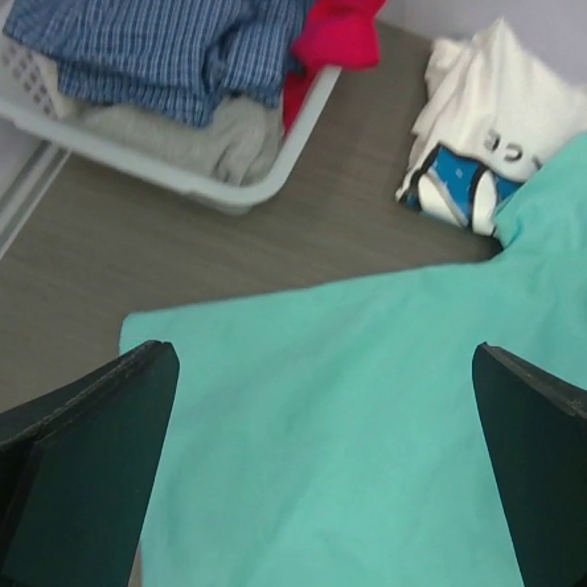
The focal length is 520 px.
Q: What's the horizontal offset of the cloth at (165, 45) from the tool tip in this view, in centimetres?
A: Close to 11.5 centimetres to the left.
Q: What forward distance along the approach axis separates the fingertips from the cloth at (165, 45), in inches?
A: Around 11.5 inches forward.
